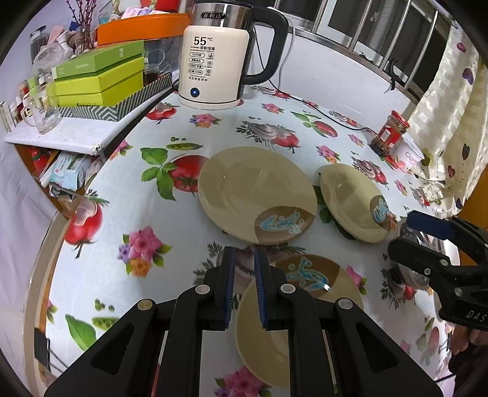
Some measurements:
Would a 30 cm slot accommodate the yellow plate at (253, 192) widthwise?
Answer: Yep.
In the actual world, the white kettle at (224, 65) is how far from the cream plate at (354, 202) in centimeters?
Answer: 32.9 cm.
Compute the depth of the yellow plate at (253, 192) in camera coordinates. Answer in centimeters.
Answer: 23.4 cm.
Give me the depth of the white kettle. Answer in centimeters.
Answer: 27.3 cm.
